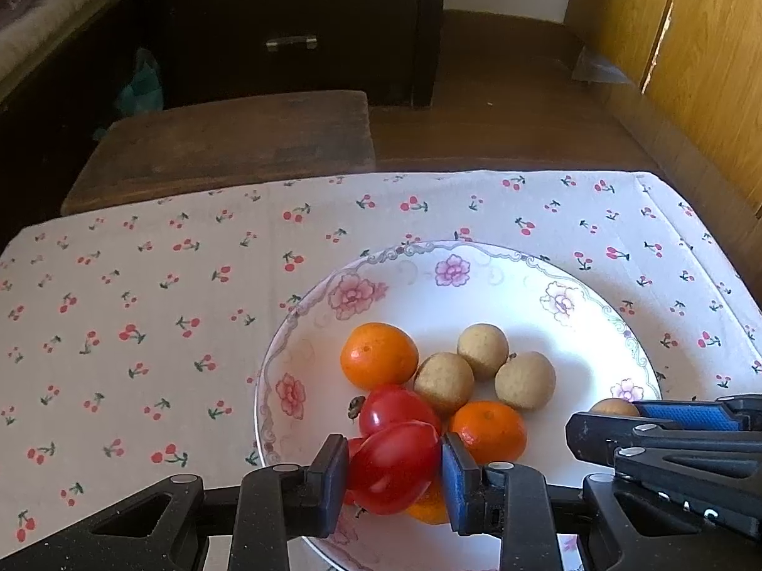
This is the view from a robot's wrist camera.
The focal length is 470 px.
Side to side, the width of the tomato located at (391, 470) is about 3 centimeters.
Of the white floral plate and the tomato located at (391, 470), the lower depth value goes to the tomato.
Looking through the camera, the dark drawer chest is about 65 centimeters away.
